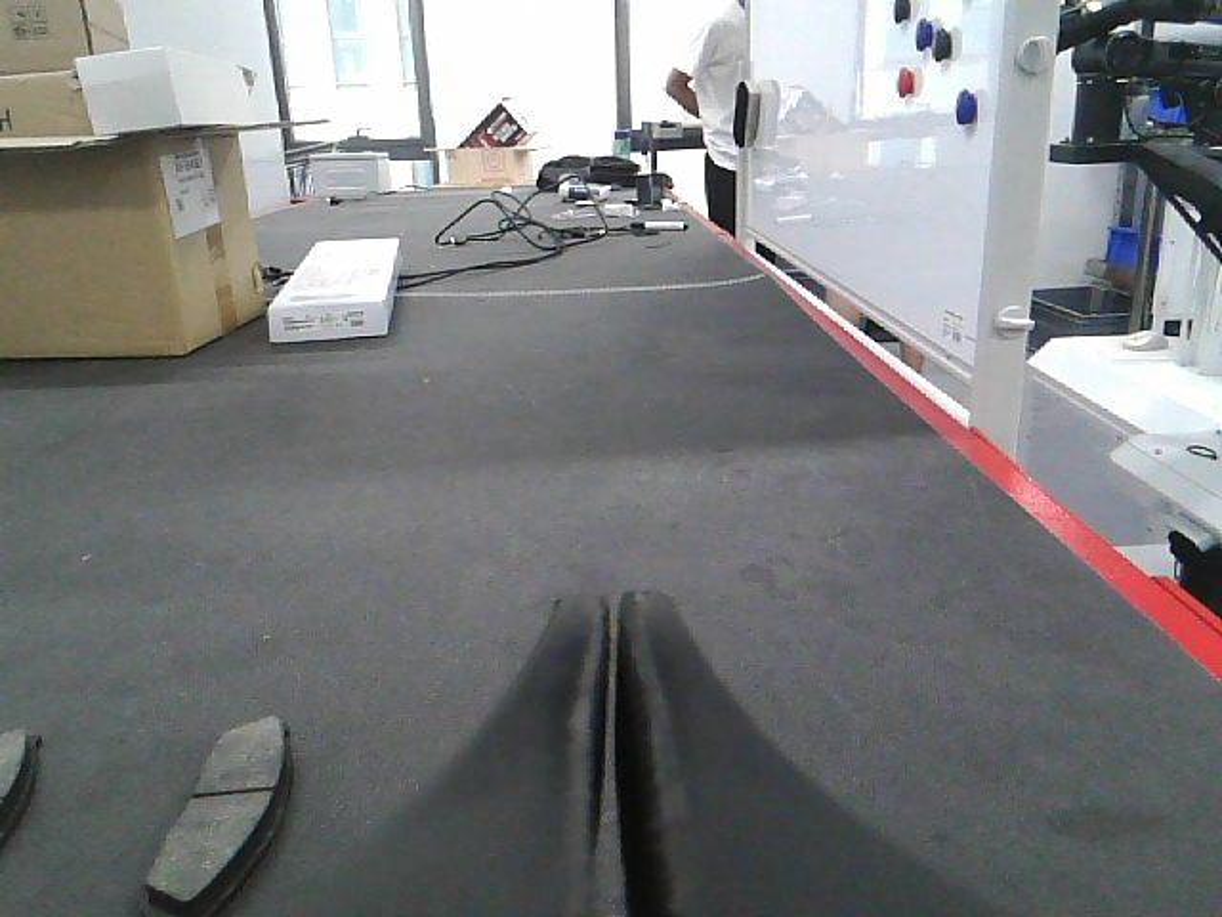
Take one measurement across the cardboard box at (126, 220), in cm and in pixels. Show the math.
True size ≈ 24.0 cm
Edges: (122, 137), (133, 353)
Apparent size = √((133 − 122)² + (353 − 137)²) = 216 px
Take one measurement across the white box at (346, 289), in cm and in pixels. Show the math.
True size ≈ 14.6 cm
Edges: (280, 293), (396, 287)
Apparent size = √((396 − 280)² + (293 − 287)²) = 116 px
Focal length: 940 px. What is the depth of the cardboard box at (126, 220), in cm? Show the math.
Depth = focal length × true size / apparent size = 940 × 24.0 / 216 = 104.4 cm
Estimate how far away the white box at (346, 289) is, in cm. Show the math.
Depth = focal length × true size / apparent size = 940 × 14.6 / 116 = 118.3 cm
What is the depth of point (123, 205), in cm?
104.8
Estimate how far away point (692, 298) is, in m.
1.323
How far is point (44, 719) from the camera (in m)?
0.448
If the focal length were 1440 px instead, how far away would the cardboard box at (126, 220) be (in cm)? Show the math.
Depth = focal length × true size / apparent size = 1440 × 24.0 / 216 = 160.0 cm
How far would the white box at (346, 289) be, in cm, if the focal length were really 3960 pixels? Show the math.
Depth = focal length × true size / apparent size = 3960 × 14.6 / 116 = 498.4 cm
